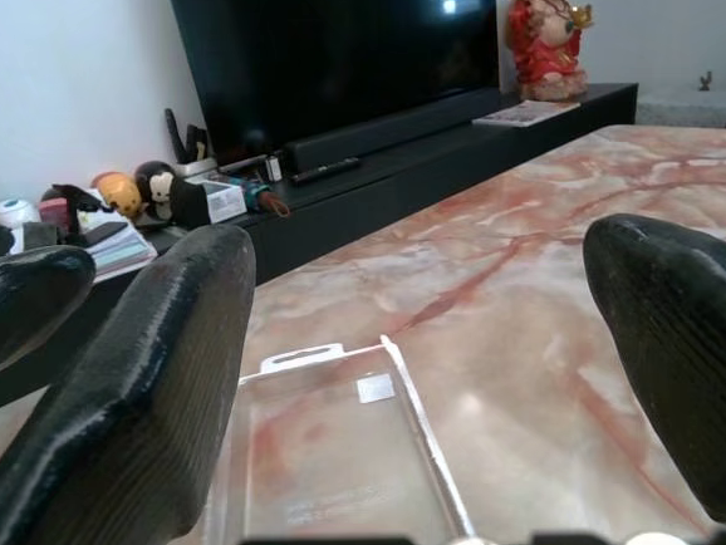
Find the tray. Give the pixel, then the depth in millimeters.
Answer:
(332, 458), 237 millimeters

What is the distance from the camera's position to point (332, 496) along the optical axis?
0.22 metres

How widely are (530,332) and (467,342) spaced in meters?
0.04

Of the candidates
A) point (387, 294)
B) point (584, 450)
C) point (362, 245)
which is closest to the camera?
point (584, 450)

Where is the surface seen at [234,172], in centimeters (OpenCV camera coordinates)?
(-30.8, -23.9, 122.2)

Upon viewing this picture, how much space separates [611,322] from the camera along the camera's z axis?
93 mm

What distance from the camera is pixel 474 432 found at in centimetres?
23.7

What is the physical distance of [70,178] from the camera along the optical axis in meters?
1.17

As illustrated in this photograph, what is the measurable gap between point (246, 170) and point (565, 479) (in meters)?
1.14

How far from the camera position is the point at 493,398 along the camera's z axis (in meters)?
0.25

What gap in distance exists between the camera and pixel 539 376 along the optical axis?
264mm

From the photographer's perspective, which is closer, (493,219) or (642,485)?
(642,485)

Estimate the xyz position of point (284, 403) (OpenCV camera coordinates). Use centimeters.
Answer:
(-4.3, 7.1, 27.7)

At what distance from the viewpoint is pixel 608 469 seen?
0.681 ft

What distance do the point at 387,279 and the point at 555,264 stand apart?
0.404 ft

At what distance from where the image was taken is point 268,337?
34.4 cm

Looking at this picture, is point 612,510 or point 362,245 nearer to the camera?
point 612,510

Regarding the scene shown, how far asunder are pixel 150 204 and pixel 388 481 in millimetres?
1116
